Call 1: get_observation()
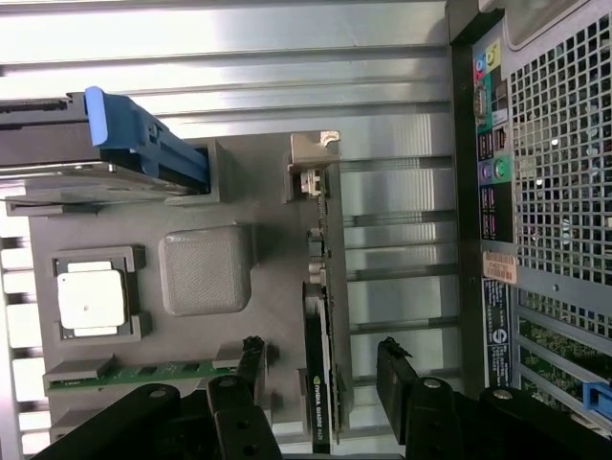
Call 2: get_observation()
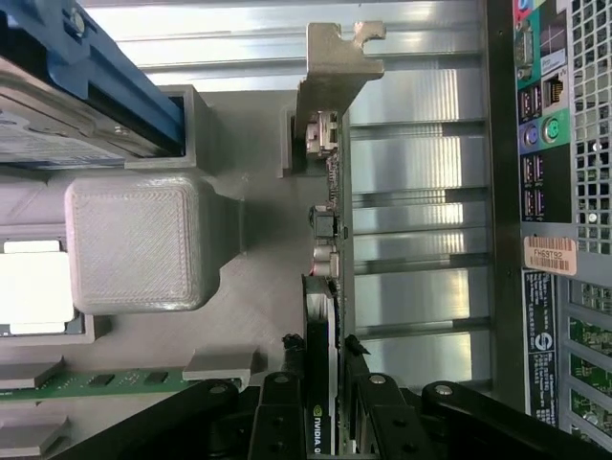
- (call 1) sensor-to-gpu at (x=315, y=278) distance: 0.20 meters
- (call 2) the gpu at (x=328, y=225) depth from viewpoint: 0.14 meters
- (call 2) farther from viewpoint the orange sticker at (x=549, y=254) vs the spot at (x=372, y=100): The spot at (x=372, y=100)
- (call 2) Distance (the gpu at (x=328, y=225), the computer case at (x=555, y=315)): 0.16 meters
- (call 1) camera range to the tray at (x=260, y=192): 0.26 meters
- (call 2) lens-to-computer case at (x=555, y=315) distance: 0.21 meters
